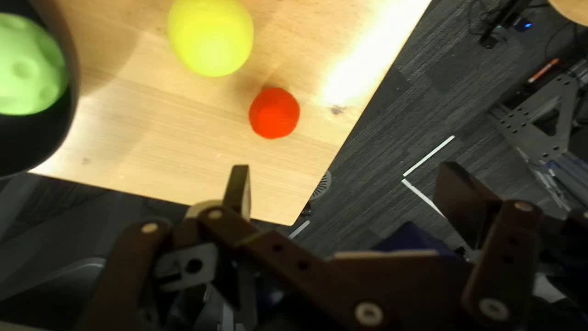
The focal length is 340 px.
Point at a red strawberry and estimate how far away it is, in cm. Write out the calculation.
Position in the image: (274, 113)
Edge pixels: (259, 135), (289, 93)
Apparent size = √((289 − 259)² + (135 − 93)²) = 52 px
True size ≈ 4.4 cm
Distance from the camera = focal length × true size / apparent size = 340 × 4.4 / 52 = 28.8 cm
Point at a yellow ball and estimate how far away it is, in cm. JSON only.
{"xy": [212, 38], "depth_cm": 21.7}
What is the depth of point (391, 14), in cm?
28.4
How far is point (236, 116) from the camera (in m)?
0.317
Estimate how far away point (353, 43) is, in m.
0.293
